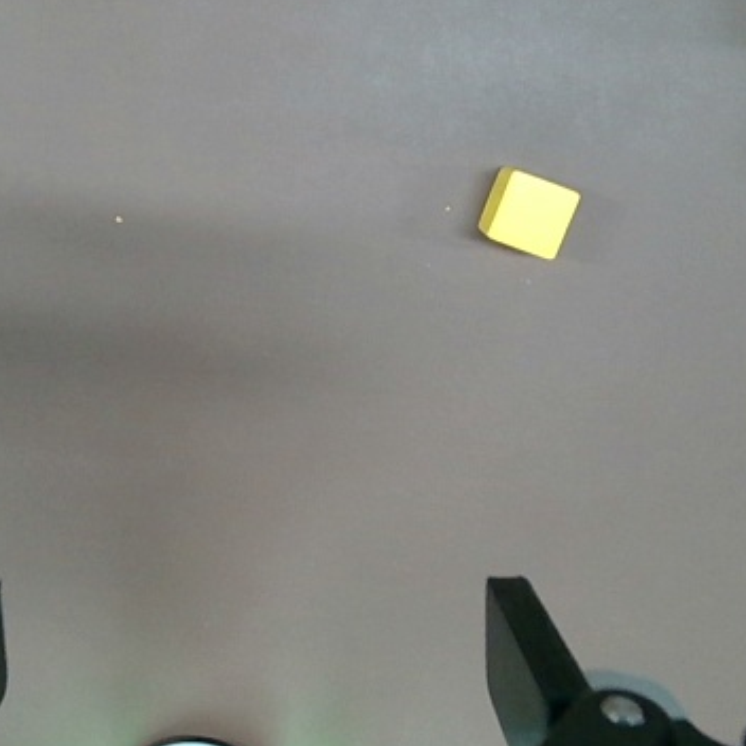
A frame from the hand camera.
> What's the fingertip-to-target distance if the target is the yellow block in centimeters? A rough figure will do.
45 cm
